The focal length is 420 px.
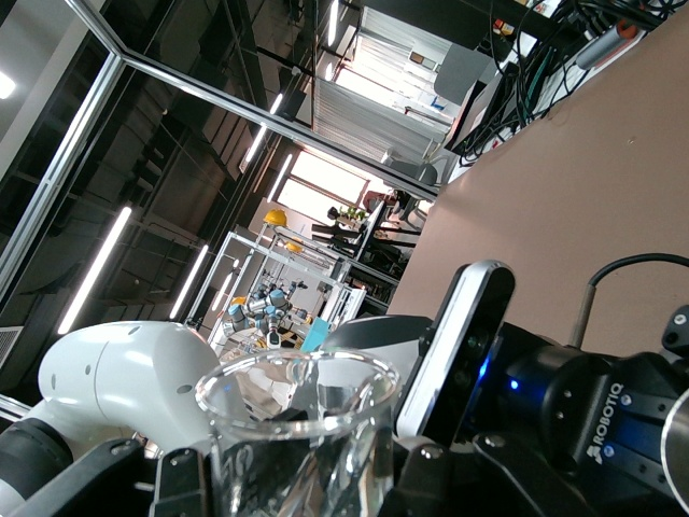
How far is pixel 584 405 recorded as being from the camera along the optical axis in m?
0.166

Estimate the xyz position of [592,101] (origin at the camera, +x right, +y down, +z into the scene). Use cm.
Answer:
(36.1, -23.3, 60.7)

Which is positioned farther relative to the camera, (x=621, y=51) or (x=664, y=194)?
(x=621, y=51)

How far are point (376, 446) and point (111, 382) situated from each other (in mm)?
399

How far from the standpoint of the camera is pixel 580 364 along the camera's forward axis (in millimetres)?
166

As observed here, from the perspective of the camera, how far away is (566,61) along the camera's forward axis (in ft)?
2.637

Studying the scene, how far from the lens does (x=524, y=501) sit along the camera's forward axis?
86mm

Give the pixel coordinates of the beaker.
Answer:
(296, 425)

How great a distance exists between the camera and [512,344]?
0.189 metres

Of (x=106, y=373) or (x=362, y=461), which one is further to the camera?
(x=106, y=373)

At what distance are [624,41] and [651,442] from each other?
2.144ft

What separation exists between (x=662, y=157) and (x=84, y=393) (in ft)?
2.052

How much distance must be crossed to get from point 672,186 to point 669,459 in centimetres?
33.7

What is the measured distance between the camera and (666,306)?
1.067 ft

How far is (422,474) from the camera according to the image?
98 millimetres

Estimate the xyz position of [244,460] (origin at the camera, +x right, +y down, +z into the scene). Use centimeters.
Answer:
(-2.4, 4.6, 9.6)

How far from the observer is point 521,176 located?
0.748 meters

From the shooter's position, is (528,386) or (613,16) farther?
(613,16)
